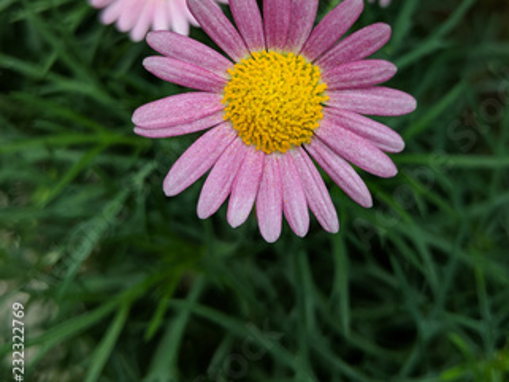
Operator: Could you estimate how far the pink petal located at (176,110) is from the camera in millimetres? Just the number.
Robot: 197
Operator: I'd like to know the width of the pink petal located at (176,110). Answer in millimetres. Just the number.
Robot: 5
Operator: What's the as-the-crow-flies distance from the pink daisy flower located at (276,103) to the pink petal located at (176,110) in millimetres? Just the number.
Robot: 17
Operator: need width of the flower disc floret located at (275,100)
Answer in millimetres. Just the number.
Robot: 17
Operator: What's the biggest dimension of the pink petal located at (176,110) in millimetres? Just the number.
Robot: 14
